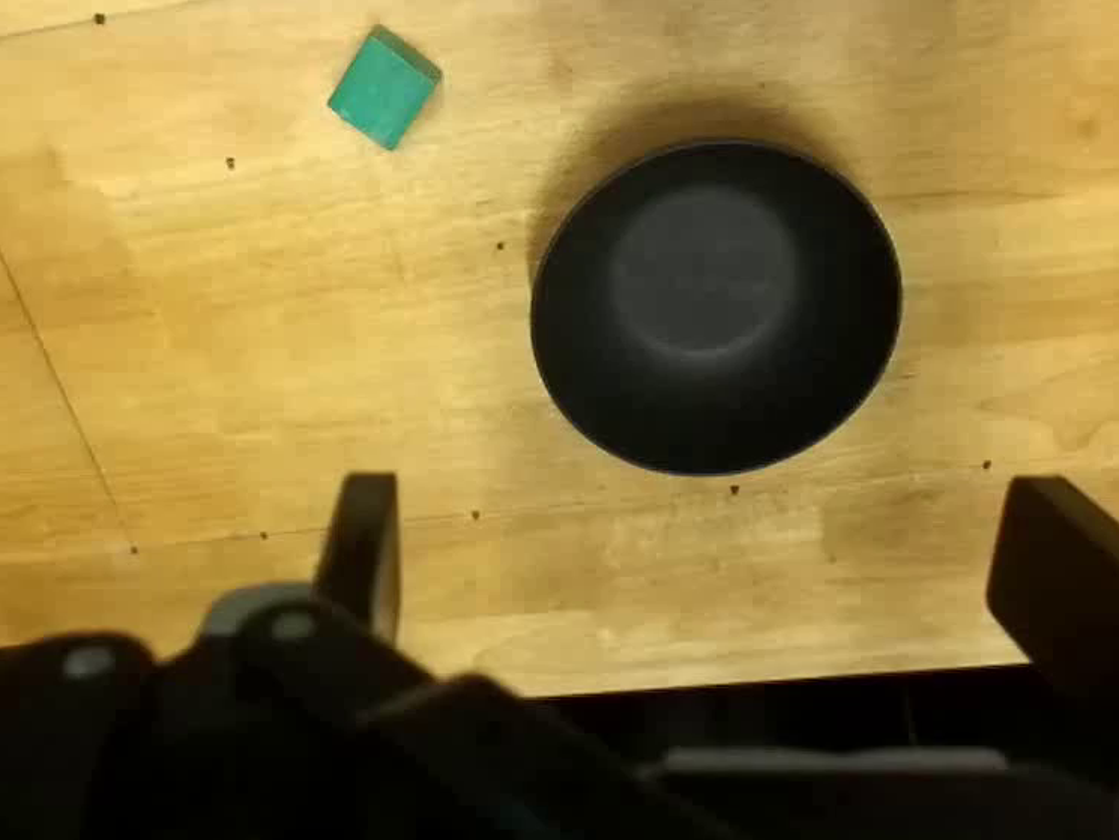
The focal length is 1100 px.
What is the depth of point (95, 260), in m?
0.486
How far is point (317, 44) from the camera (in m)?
0.430
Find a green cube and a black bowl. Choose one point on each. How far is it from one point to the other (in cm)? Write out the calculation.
Green cube: pixel (389, 78), depth ≈ 42.1 cm
Black bowl: pixel (717, 286), depth ≈ 46.3 cm
Offset across the image ≈ 15.2 cm
Depth offset = 46.3 - 42.1 = 4.2 cm
Straight-line distance = √(offset across the image² + depth offset²) = √(15.2² + 4.2²) = 15.8 cm
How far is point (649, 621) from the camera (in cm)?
57.1
